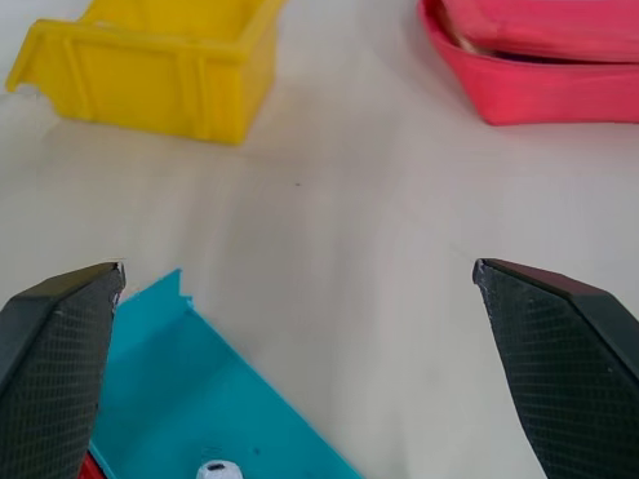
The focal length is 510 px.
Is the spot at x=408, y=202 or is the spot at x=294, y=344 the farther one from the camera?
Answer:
The spot at x=408, y=202
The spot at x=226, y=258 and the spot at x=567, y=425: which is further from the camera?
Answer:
The spot at x=226, y=258
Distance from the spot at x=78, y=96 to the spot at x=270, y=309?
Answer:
0.21m
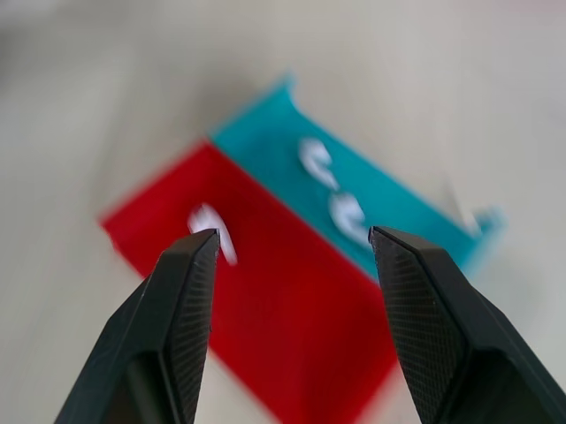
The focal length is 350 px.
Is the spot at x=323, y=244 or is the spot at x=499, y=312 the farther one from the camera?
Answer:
The spot at x=323, y=244
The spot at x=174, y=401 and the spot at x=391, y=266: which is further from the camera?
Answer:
The spot at x=391, y=266
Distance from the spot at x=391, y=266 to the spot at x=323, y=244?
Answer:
0.11m
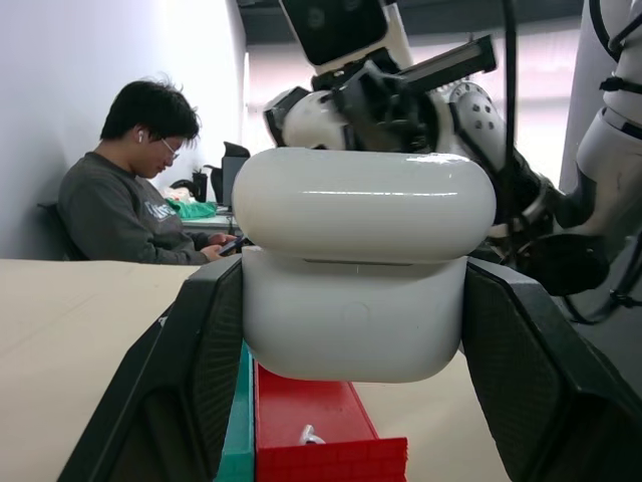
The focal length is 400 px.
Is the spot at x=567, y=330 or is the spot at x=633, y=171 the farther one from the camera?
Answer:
The spot at x=633, y=171
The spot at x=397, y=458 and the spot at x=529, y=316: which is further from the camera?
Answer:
The spot at x=397, y=458
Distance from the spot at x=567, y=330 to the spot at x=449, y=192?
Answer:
0.03m
